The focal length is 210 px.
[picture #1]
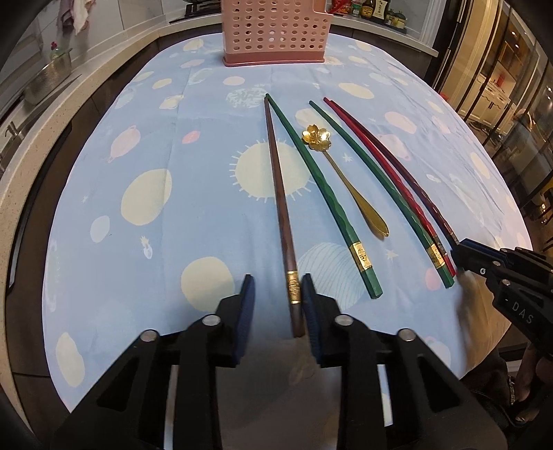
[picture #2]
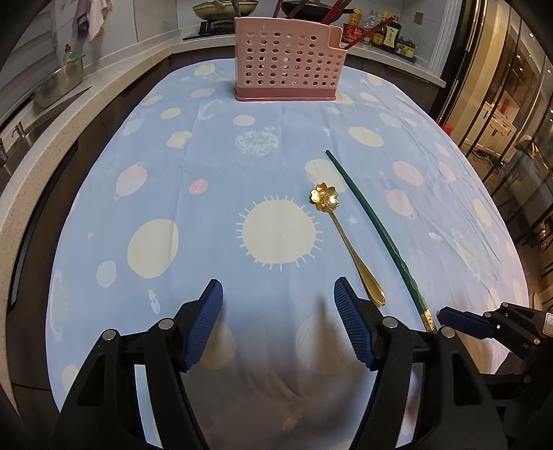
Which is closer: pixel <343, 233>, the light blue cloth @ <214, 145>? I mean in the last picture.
pixel <343, 233>

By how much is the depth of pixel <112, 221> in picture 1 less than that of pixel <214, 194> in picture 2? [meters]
0.052 m

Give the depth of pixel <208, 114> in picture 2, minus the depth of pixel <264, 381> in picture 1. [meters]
0.173 m

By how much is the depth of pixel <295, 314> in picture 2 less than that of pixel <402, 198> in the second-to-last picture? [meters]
0.022 m

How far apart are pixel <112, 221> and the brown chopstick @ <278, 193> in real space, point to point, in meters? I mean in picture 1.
0.141 m

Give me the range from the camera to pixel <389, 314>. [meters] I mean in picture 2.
0.140 m

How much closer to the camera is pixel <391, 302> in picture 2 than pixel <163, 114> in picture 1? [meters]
0.056 m

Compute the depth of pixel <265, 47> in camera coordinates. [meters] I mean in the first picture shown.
0.257 m

